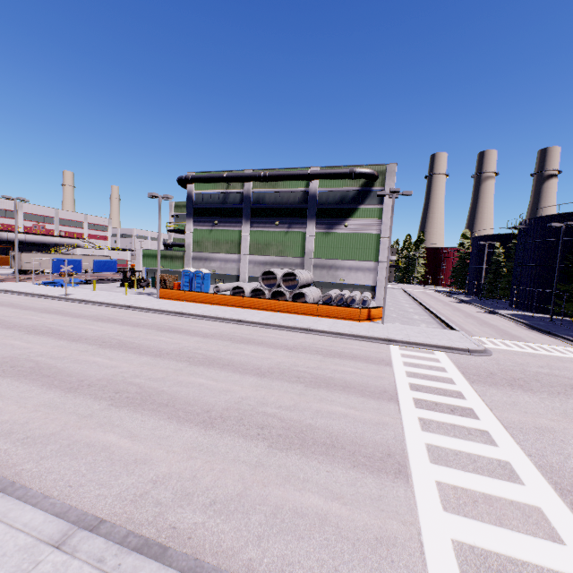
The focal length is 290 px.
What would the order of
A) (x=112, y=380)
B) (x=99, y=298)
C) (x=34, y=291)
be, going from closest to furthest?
1. (x=112, y=380)
2. (x=99, y=298)
3. (x=34, y=291)

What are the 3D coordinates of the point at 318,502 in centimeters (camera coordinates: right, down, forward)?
(60, 408, 540)

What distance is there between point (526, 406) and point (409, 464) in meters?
6.42

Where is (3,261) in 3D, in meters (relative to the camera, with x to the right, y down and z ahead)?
(-58.51, -5.08, 59.16)

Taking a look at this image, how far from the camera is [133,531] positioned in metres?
4.63

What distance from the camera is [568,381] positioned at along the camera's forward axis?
12.7 metres

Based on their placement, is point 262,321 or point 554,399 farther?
point 262,321

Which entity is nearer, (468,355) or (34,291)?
(468,355)

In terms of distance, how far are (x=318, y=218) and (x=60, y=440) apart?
29.0m

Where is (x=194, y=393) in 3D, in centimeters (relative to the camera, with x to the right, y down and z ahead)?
(-303, 353, 946)

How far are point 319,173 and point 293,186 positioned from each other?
150 inches

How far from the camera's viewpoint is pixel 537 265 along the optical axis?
119 feet

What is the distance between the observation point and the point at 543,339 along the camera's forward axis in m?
21.1

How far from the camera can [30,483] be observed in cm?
546

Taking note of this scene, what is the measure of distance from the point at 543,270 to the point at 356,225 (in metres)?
25.3

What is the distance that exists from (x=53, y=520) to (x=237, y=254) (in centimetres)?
3180

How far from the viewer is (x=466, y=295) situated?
5828 centimetres

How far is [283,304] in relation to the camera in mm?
23969

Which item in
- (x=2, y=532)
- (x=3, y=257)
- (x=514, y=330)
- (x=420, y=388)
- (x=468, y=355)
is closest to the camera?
(x=2, y=532)

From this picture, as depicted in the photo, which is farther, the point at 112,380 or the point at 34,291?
the point at 34,291

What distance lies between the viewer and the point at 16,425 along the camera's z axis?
718 centimetres

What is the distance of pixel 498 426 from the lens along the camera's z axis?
8531mm

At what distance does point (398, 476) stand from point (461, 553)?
167 centimetres
